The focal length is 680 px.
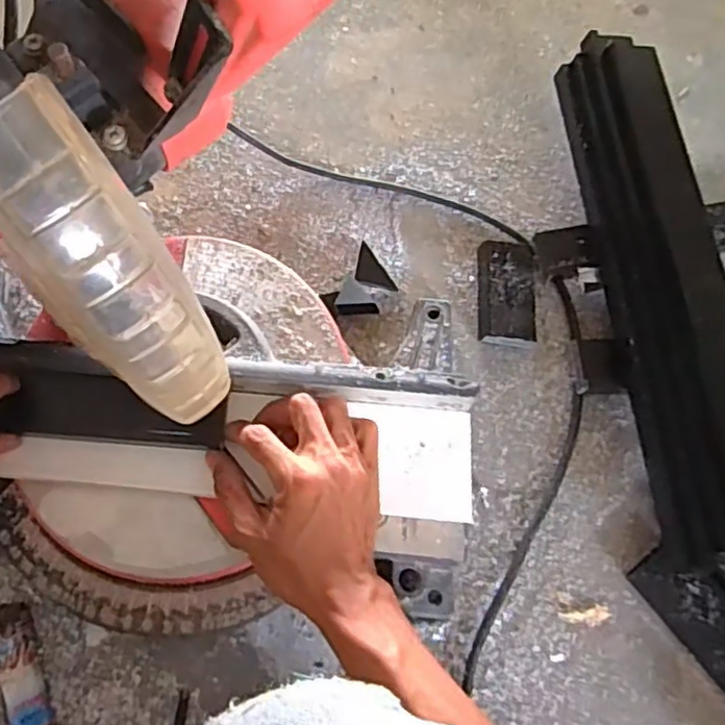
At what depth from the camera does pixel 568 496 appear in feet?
1.96

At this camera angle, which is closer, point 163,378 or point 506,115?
point 163,378

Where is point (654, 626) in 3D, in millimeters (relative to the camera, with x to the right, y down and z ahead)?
(213, 193, 577)

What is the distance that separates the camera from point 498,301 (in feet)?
2.03

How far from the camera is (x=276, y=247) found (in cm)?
63.6

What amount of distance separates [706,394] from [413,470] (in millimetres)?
227

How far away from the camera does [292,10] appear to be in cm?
19.5

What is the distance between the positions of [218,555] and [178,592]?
0.04m

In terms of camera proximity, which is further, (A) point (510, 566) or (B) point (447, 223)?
(B) point (447, 223)

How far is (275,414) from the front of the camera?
1.580ft

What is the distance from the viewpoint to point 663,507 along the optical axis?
0.57 metres

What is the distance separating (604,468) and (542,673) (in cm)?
16.5

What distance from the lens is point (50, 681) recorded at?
1.700 ft

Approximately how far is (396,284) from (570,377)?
0.17 meters

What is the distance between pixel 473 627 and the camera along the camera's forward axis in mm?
562

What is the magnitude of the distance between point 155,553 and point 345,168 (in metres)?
0.40

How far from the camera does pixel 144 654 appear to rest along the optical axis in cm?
53.3

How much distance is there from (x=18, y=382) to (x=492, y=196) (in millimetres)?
461

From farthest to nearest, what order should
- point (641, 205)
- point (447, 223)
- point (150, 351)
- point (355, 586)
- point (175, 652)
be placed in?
1. point (447, 223)
2. point (641, 205)
3. point (175, 652)
4. point (355, 586)
5. point (150, 351)

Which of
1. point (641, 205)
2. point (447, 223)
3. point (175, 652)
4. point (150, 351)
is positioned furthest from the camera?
point (447, 223)

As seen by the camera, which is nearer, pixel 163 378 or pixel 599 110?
pixel 163 378

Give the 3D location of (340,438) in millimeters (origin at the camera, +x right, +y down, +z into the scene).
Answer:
(-18, 48, 462)

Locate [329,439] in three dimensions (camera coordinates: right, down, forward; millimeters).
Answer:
(-24, 48, 453)
